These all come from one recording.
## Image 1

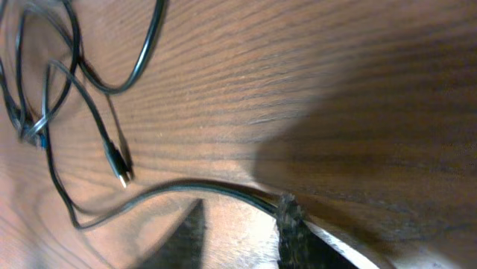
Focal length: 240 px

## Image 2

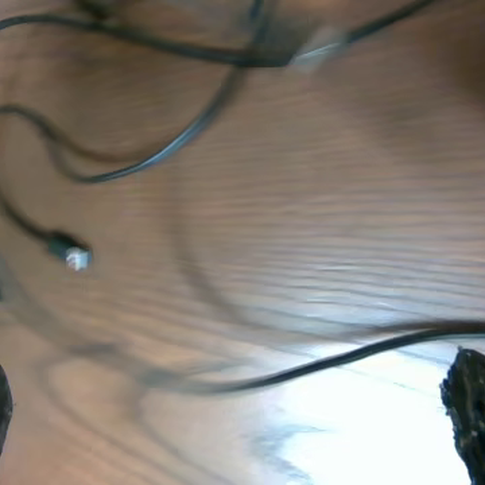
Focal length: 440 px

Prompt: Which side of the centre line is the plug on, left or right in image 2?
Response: left

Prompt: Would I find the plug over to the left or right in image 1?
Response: left

